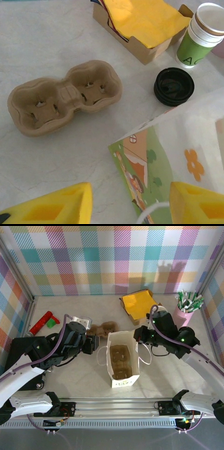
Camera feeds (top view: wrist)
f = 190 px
Question: The moulded pulp carrier seen at column 65, row 96: still ahead of the fingertips after they advance 20 cm in the direction they face? Reply YES or NO.
Answer: YES

Question: Give me the side offset to the moulded pulp carrier seen at column 65, row 96, measured from the fingertips. In cm, please. Tell me briefly.
Answer: 12.1 cm to the left, roughly.

